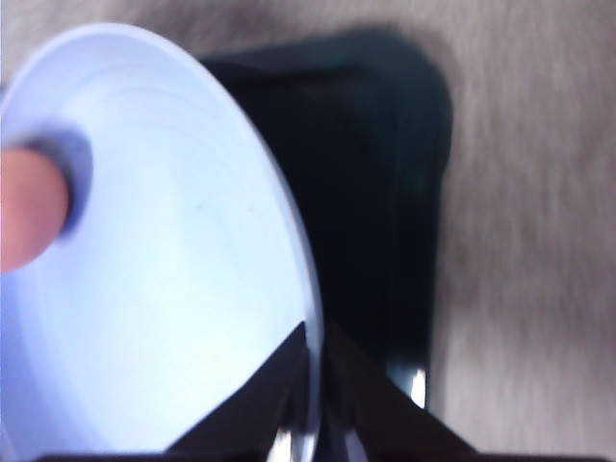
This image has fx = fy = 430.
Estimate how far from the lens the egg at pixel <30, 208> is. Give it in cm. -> Approx. 16.6 cm
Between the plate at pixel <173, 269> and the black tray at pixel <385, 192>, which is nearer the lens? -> The black tray
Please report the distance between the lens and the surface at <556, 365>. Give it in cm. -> Approx. 10.9 cm
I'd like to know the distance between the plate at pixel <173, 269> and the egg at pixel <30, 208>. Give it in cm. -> Approx. 6.0 cm
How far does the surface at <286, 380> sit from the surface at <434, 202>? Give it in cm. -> Approx. 6.2 cm
